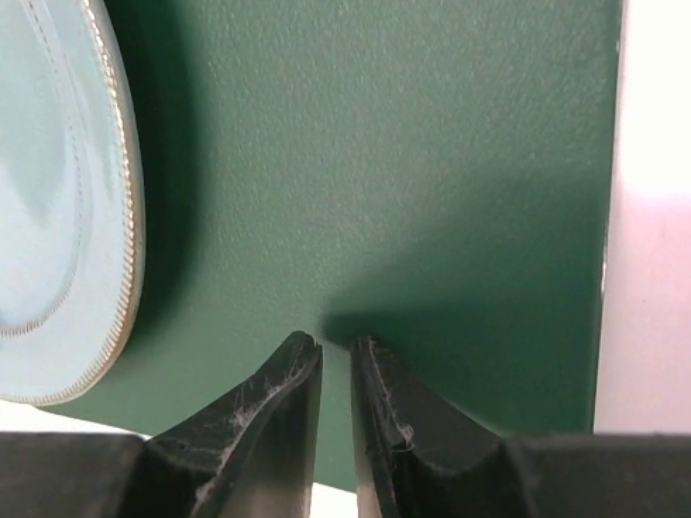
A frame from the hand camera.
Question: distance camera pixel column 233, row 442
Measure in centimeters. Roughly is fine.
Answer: Estimated at 7 centimeters.

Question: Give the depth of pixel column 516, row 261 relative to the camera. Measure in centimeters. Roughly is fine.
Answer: Somewhere near 12 centimeters.

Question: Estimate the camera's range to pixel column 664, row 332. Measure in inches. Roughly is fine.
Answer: The camera is 5 inches from pixel column 664, row 332.

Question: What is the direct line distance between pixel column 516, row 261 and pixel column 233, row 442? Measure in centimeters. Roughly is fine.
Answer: ~8 centimeters

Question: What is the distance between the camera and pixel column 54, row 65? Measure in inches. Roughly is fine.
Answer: Roughly 6 inches.

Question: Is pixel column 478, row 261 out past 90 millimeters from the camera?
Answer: yes

